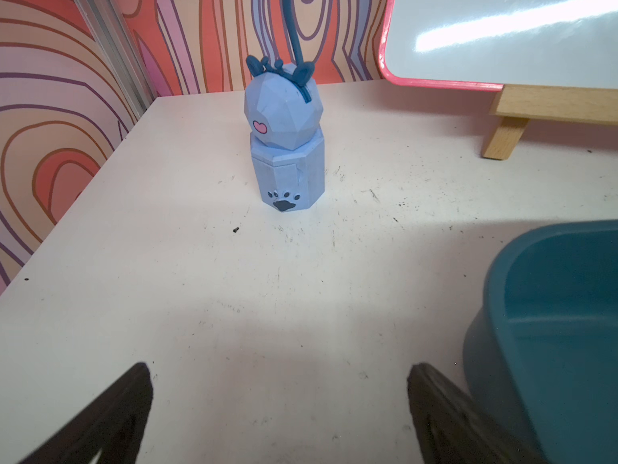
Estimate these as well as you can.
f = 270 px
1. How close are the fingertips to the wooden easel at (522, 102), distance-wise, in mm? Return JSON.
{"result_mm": 247}
